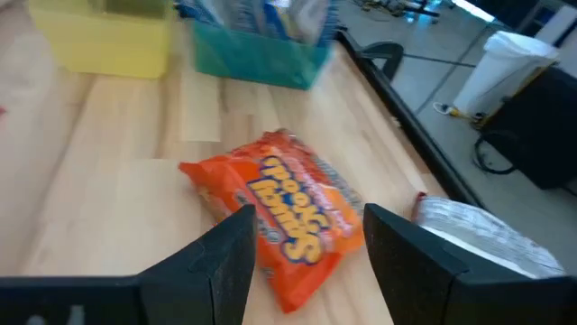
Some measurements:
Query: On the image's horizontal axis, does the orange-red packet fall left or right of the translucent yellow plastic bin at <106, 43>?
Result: right
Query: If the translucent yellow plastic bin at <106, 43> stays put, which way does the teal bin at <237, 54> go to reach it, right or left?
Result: left
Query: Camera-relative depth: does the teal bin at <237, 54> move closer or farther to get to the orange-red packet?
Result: closer
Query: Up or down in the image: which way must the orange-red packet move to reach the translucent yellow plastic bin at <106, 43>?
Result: up
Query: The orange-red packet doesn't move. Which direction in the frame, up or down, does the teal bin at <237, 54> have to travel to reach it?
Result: down
